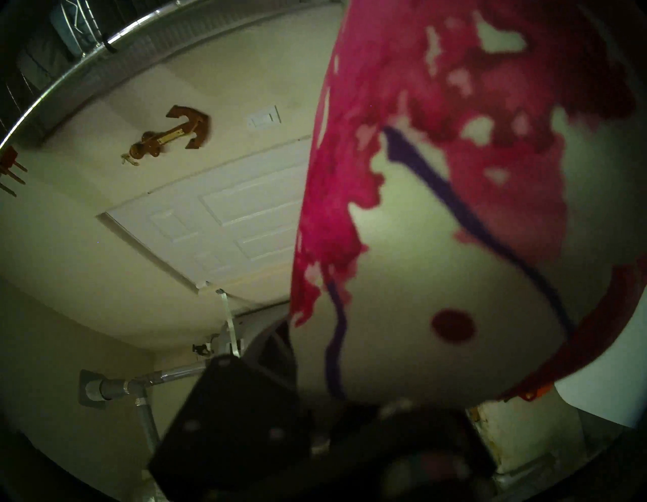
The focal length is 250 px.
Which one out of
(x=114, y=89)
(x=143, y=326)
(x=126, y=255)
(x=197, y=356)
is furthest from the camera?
(x=197, y=356)

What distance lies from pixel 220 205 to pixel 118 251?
0.62m

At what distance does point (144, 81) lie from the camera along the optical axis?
61.7 cm

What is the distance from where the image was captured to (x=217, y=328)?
2112 mm

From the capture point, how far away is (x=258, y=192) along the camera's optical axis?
3.662 ft

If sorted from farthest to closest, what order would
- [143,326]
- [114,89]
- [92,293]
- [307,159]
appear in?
[143,326]
[92,293]
[307,159]
[114,89]

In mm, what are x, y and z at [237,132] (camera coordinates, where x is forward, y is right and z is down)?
(834, -298, -414)

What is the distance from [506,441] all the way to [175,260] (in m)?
2.04

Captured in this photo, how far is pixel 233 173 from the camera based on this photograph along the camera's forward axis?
1.00 metres

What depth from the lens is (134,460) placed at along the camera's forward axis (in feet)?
4.95

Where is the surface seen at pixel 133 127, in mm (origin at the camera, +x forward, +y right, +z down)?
(713, -631, -407)

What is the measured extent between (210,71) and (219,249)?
3.037ft

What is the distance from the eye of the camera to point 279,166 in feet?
3.35

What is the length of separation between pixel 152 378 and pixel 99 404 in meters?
0.54

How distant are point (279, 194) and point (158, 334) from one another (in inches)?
70.41

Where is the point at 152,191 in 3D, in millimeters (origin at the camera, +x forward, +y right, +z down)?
(957, -712, -242)

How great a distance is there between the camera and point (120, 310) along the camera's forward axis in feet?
5.17

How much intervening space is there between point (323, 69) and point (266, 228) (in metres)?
0.81

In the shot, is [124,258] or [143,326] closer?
[124,258]

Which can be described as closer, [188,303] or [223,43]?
[223,43]

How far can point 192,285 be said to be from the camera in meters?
1.58

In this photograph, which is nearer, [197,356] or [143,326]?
[143,326]
